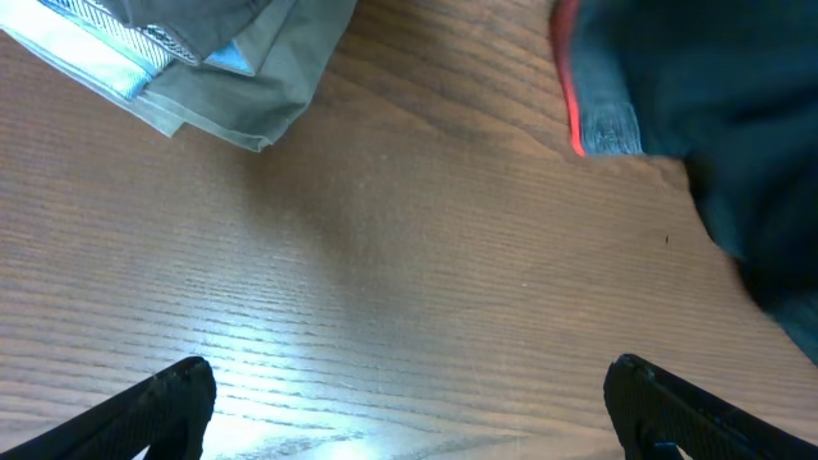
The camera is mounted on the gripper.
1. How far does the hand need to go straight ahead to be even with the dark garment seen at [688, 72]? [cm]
22 cm along the approach axis.
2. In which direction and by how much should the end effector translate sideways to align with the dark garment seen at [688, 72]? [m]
Something like 0.18 m right.
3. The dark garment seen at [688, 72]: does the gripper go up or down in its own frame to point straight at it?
Shift up.
